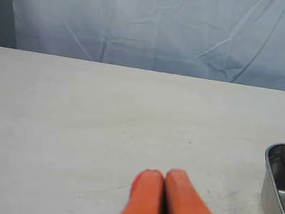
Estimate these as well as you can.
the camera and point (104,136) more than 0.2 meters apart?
Yes.
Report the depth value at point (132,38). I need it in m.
About 0.738 meters.
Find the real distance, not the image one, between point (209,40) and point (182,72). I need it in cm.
About 9.1 centimeters.
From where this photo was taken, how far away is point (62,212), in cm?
About 35.8 centimeters.
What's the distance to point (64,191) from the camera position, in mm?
About 382 millimeters.
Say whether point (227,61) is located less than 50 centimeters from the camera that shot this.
No.
